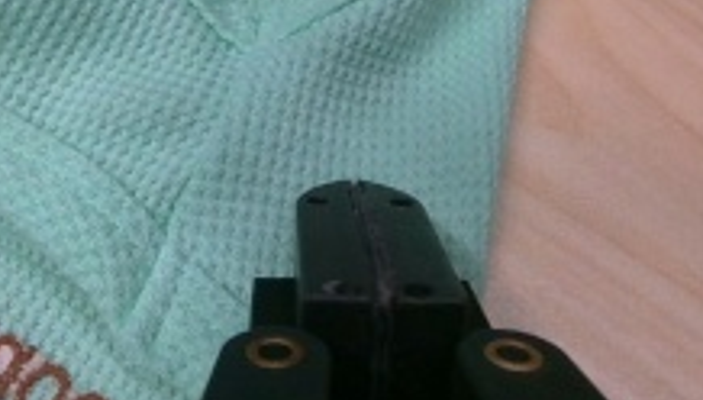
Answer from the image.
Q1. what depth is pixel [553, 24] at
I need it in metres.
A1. 0.138 metres

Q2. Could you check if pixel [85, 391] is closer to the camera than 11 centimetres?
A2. yes

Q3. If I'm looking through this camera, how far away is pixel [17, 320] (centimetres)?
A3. 9.0 centimetres

